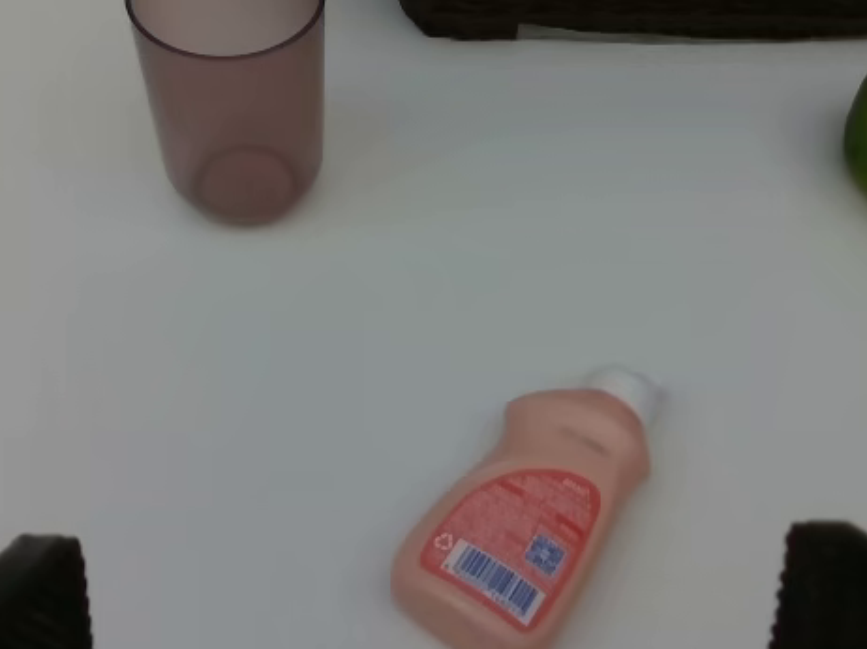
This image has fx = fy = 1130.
Is the gripper to the left of the pink bottle at column 526, row 524 in the image? Answer: yes
Give the along-axis distance from the fingertip plane to the pink bottle at column 526, row 524. Reply in plain English. Answer: I'd say 7.9 in.
